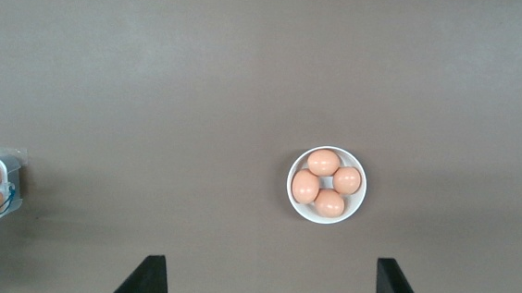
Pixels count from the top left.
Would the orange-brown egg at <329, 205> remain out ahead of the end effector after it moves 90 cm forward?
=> No.
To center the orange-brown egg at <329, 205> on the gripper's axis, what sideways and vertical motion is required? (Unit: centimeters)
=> 6.3 right and 9.2 down
